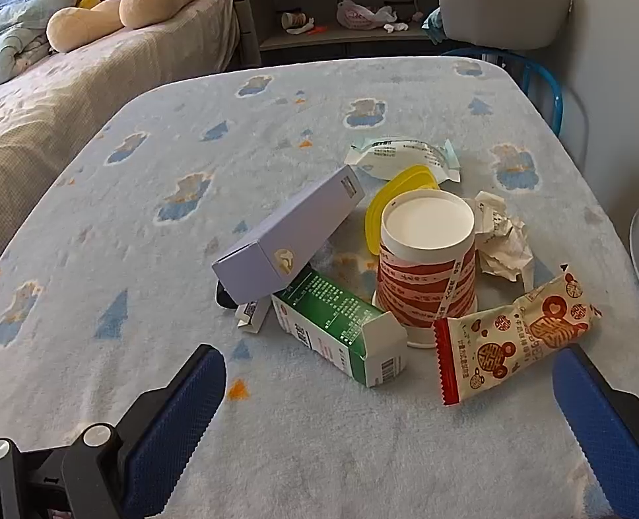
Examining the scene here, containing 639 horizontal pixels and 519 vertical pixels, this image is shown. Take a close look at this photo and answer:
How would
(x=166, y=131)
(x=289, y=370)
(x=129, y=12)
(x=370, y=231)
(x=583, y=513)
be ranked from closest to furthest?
(x=583, y=513) < (x=289, y=370) < (x=370, y=231) < (x=166, y=131) < (x=129, y=12)

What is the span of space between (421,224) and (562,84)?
106.3 cm

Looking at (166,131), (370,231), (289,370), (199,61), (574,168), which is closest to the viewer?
(289,370)

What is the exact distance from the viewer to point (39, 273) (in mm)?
370

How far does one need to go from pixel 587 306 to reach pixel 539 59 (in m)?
1.207

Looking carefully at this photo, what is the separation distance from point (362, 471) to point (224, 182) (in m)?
0.319

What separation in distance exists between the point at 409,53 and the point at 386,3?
1.119 ft

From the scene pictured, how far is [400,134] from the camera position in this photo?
44.2cm

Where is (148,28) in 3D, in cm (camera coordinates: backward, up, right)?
(-103.0, 69.0, -56.0)

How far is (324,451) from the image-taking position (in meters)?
0.214

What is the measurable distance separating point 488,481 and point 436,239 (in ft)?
0.450

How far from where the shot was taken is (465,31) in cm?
88.9

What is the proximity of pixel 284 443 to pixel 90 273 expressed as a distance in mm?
260

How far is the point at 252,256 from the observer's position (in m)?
0.223

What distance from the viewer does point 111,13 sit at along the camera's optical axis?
1128 mm

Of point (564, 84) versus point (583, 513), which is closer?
point (583, 513)

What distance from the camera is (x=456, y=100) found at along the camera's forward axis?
0.493 m

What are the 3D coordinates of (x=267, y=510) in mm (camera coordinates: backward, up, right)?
(-193, -137, -34)

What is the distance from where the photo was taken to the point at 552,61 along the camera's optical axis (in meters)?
0.969

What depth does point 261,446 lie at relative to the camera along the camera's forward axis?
22.2 cm

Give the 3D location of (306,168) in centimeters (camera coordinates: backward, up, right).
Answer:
(-41.7, 9.4, -1.5)

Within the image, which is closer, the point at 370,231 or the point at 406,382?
the point at 406,382
